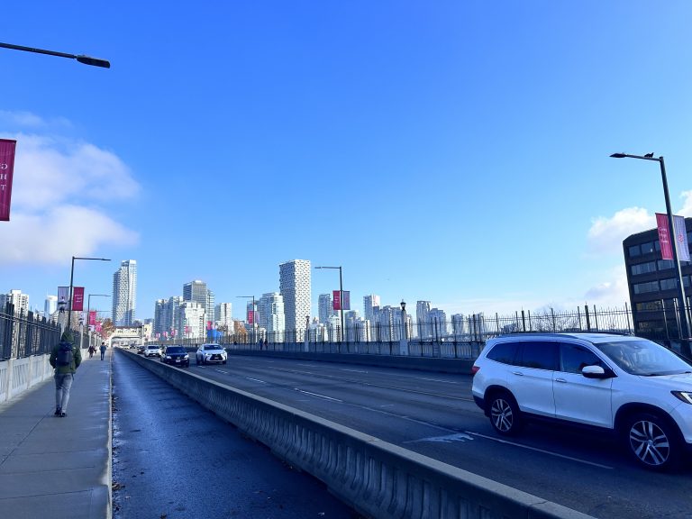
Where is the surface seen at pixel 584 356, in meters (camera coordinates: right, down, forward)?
(3.83, 1.56, 8.20)

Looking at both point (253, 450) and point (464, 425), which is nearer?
point (253, 450)

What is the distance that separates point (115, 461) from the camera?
8.47m

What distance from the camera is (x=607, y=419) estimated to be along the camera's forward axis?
746cm

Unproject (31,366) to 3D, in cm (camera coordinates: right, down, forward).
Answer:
(-1194, 406, 1941)

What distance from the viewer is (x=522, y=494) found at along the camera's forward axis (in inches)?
141

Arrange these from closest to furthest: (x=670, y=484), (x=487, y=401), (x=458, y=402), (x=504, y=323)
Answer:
(x=670, y=484) → (x=487, y=401) → (x=458, y=402) → (x=504, y=323)

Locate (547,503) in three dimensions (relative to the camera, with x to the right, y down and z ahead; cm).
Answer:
(132, 160, 336)

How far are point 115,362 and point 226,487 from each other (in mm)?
48645

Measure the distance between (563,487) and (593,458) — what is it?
1.82 m

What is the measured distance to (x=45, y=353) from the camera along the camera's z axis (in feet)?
80.0

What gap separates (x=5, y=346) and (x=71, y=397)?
8.09ft

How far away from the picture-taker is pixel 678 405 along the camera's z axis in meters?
6.57

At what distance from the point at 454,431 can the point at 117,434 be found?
7120 mm

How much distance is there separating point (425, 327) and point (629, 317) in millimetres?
13277

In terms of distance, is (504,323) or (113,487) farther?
(504,323)

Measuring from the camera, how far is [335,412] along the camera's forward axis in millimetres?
12844

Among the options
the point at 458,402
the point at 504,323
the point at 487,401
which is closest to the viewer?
the point at 487,401

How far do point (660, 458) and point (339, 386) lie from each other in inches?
551

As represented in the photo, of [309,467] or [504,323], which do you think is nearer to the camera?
[309,467]

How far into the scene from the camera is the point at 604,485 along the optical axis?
6422mm

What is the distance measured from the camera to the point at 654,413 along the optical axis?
6875mm

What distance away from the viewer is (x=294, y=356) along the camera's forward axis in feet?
160
